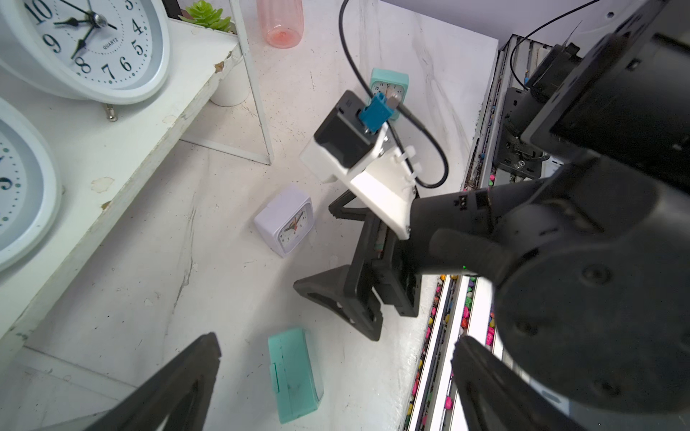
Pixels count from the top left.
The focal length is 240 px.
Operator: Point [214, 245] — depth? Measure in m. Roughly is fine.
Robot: 0.30 metres.
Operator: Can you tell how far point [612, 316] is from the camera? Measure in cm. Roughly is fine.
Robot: 7 centimetres.
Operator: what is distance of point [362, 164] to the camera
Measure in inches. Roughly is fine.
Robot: 6 inches.
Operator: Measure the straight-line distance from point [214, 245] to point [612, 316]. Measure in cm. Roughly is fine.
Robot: 33 centimetres.
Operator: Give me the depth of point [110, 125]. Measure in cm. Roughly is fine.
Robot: 16 centimetres.
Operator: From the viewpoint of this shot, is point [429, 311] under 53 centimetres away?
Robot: Yes.
